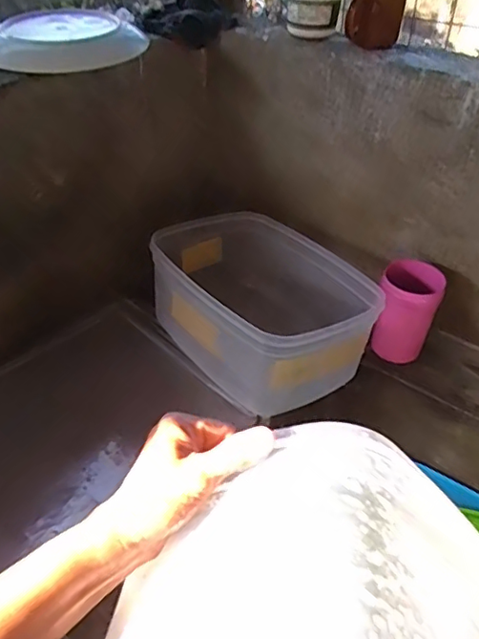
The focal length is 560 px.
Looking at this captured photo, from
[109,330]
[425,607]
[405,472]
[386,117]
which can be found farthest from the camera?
[109,330]

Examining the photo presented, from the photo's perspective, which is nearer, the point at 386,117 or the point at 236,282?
the point at 386,117

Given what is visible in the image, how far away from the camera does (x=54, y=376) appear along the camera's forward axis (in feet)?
2.721

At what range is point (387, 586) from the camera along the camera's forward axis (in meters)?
0.278

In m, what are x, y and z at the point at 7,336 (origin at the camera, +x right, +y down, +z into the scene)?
(-0.334, 0.025, 0.794)

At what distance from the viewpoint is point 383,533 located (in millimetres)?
295

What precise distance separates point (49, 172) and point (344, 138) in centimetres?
43.8

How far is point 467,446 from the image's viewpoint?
829mm

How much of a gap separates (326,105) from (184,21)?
0.875 ft

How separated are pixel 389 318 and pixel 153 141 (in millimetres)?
461

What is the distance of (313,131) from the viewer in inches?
34.67

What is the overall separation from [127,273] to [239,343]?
28.4cm

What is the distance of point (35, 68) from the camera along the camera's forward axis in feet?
2.289

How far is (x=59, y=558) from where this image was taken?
31.7 cm

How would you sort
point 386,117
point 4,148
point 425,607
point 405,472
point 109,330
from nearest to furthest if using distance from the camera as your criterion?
1. point 425,607
2. point 405,472
3. point 4,148
4. point 386,117
5. point 109,330

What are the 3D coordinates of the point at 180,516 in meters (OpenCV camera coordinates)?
(-0.034, 0.115, 0.326)

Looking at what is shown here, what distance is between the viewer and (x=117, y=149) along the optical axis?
85.6 cm

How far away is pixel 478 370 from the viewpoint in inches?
33.64

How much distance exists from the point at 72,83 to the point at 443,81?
1.586ft

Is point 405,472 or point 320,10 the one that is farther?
point 320,10

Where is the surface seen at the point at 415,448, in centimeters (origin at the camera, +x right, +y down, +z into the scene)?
(27.7, 20.4, 89.9)

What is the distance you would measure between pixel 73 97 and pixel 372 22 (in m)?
0.422

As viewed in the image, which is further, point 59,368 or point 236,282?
point 236,282
